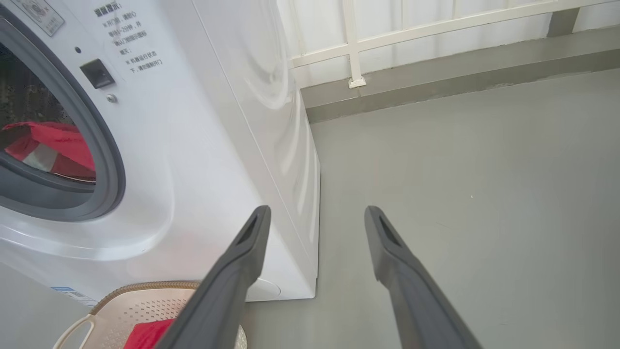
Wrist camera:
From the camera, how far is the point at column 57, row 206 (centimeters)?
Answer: 34.6
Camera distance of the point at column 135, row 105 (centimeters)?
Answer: 22.3
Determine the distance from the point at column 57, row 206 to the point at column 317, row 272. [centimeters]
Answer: 46.5
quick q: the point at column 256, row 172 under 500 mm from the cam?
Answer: yes
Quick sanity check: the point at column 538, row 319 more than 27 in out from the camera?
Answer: no
